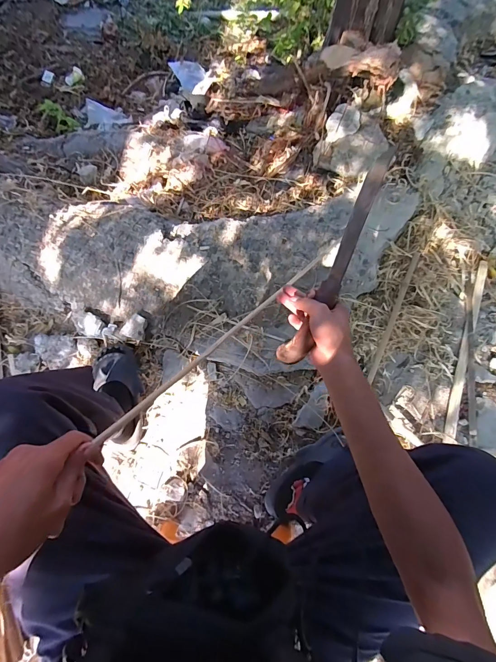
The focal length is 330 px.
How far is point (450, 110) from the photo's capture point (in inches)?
43.80

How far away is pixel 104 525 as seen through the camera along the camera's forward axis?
1.421 feet

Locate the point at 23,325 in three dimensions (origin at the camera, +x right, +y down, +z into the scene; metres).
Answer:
(-0.724, -0.017, 1.073)

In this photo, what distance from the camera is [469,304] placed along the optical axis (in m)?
1.033

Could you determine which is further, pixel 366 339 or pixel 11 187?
pixel 11 187

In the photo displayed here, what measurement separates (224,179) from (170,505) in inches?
44.59

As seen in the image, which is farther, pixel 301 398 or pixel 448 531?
pixel 301 398

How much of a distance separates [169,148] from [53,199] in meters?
0.531

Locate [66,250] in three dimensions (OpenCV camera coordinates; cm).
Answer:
(-55.9, -24.9, 102.3)

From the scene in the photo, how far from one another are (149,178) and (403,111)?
94.0 centimetres

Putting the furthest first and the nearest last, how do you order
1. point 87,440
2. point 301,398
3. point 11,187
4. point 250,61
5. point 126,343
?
point 250,61, point 11,187, point 126,343, point 301,398, point 87,440

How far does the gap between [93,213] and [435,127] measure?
3.831ft

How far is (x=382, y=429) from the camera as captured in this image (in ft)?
1.338

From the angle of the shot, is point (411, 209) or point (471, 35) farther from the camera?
point (471, 35)

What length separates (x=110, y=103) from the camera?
1.771 meters

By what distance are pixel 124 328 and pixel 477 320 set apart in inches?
42.09

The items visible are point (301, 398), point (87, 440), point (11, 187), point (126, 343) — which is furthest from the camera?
point (11, 187)

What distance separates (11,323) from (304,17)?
80.81 inches

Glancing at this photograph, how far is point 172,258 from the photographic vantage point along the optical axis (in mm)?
976

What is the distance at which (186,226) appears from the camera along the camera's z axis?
1.084m

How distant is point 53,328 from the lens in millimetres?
1068

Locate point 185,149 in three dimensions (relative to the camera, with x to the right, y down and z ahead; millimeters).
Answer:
(-256, -747, 1366)

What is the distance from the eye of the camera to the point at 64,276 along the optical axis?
1.025 meters
